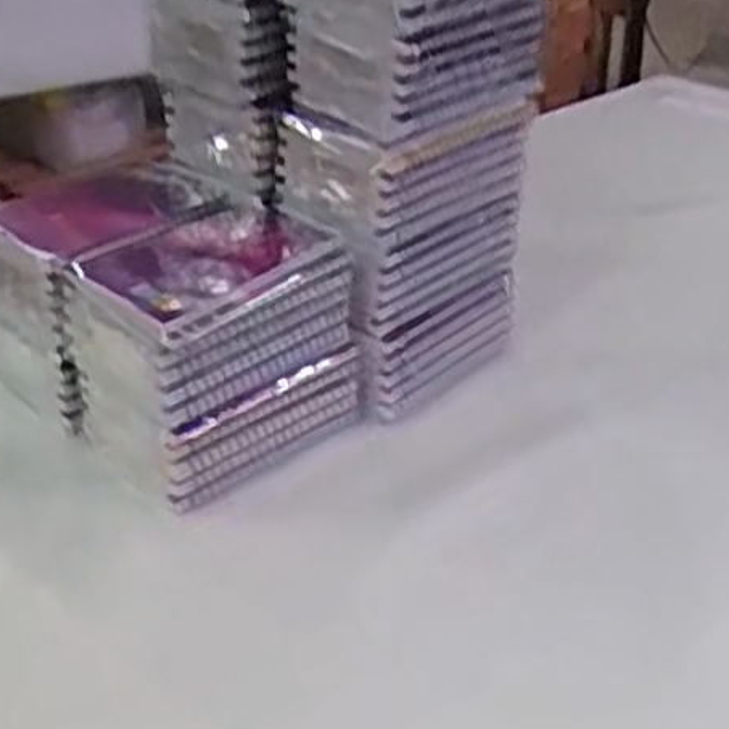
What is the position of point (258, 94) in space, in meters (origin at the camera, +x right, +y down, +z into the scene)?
(-0.063, -0.162, 0.710)

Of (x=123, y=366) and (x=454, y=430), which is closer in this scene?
(x=123, y=366)

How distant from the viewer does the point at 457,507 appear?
645mm

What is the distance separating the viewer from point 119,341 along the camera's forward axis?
25.29 inches

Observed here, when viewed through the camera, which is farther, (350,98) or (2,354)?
(2,354)

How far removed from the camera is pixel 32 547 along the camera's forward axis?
2.168 feet

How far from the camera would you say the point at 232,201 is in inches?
29.42

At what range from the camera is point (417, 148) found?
67.3 cm

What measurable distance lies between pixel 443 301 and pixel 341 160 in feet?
0.368

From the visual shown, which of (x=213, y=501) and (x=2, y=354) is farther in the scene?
(x=2, y=354)

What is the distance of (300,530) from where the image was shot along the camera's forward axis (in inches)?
24.59

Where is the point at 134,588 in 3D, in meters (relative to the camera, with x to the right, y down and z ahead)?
(-0.116, 0.113, 0.606)

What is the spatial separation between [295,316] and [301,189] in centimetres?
9.0

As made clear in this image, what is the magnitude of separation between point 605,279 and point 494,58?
0.929ft

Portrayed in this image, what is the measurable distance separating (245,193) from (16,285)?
0.151m

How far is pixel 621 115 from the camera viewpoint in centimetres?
129.7

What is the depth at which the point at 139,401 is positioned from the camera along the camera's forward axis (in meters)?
0.631

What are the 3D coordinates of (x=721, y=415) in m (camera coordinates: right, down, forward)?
(0.203, 0.029, 0.670)

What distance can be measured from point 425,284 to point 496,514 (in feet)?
0.512

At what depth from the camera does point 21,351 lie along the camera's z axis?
73.9 cm

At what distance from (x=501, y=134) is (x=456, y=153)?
1.50 inches
